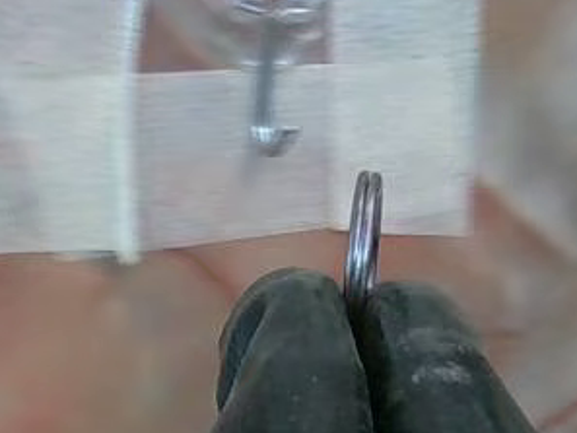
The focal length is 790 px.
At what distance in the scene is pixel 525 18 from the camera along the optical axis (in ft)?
0.544

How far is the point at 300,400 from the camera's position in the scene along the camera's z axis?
6.4cm

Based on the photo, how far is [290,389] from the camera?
2.57 inches

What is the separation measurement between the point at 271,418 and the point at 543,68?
13.2cm

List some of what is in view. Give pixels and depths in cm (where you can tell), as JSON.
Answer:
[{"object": "thin metal key ring", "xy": [364, 233]}, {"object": "hook", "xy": [269, 88], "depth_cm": 15.1}]

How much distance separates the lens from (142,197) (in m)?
0.150

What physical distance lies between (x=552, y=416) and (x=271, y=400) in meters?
0.173

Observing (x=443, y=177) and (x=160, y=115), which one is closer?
(x=160, y=115)

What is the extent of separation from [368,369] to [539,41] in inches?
4.55

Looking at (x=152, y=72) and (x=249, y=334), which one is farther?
(x=152, y=72)

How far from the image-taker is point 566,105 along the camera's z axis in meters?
0.178

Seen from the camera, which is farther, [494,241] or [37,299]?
[494,241]

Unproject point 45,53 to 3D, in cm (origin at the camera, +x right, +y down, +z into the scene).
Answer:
(-4.2, -2.8, 13.6)

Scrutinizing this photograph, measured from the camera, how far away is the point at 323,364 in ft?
0.227

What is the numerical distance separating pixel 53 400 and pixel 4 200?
4.3 cm

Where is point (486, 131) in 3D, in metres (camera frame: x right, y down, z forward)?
(0.044, -0.019, 0.173)

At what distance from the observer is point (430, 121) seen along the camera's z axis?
0.546 ft

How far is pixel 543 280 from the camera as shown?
19.5 cm
